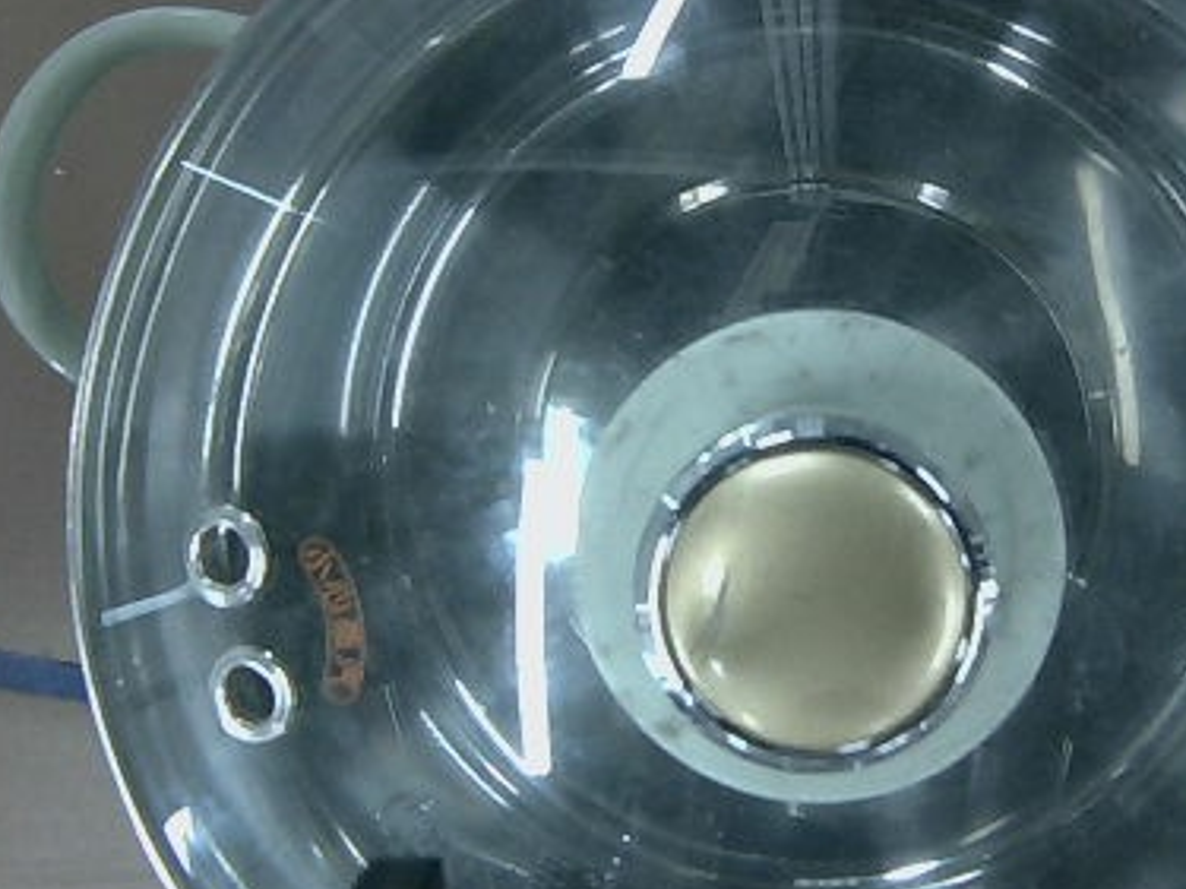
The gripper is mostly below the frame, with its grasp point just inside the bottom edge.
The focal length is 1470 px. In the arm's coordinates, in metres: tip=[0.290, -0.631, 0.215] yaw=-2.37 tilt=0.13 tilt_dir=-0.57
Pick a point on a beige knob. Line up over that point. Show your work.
Beige knob: at (817, 599)
Going straight down, the gripper lands at: (875, 812)
Gap right in the image ≈ -0.007 m
Gap up in the image ≈ 0.028 m
Image right, in the arm's axes = (cos(yaw), sin(yaw)) = (cos(-2.37), sin(-2.37)) = (-0.717, -0.697)
Image up, in the arm's axes = (-sin(yaw), cos(yaw)) = (0.697, -0.717)
Move = gap right × image right + gap up × image up = -0.007 × (-0.717, -0.697) + 0.028 × (0.697, -0.717) = (0.025, -0.015) m
Goal = tip + move = (0.290, -0.631) + (0.025, -0.015) = (0.315, -0.646) m
Length of the move = √(0.025² + (-0.015)²) = 0.029 m
Already lined up (within 0.02 m)? 0.029 ≥ 0.02, so no
